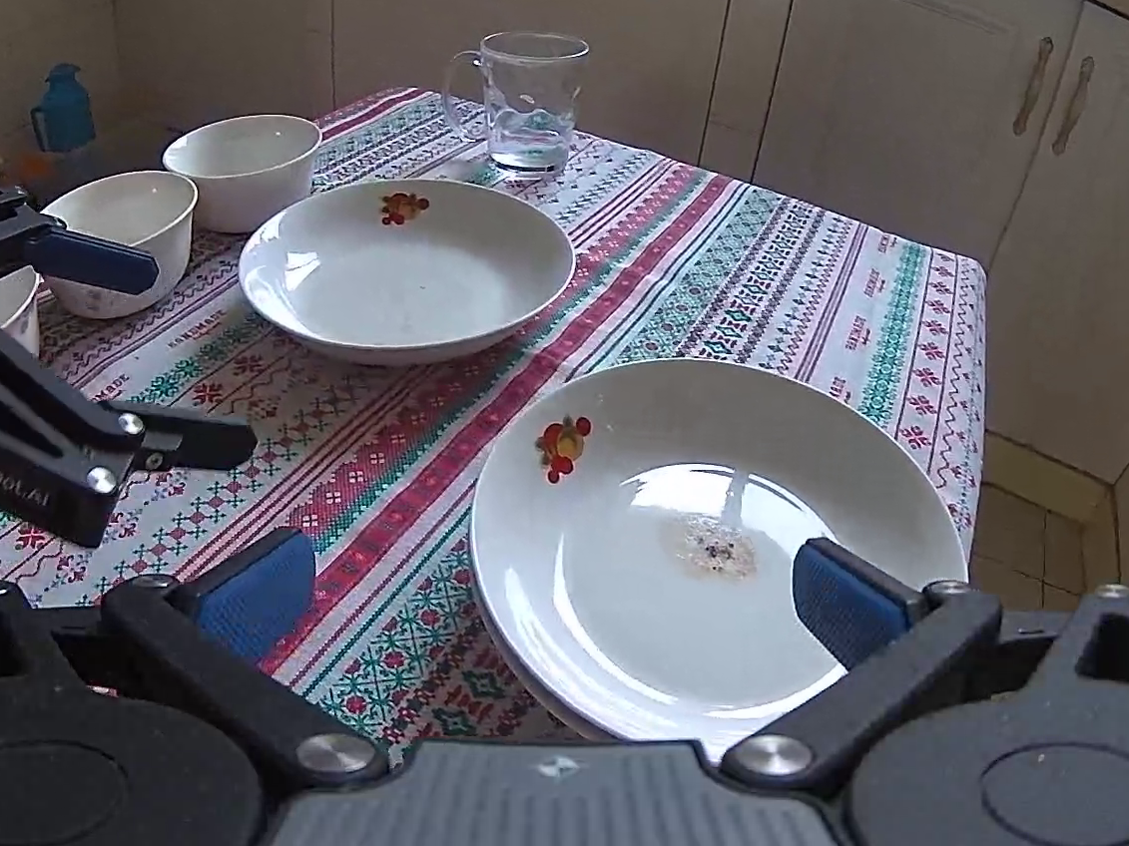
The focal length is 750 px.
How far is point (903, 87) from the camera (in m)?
0.88
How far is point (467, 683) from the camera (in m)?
0.24
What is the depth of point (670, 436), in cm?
31.9
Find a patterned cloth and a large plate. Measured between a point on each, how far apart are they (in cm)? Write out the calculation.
Patterned cloth: pixel (690, 261), depth: about 46.8 cm
Large plate: pixel (401, 270), depth: about 43.7 cm
Gap across the image: about 17.8 cm
Depth gap = 46.8 - 43.7 = 3.1 cm
Straight-line distance = sqrt(gap across the image^2 + depth gap^2) = sqrt(17.8^2 + 3.1^2) = 18.1 cm
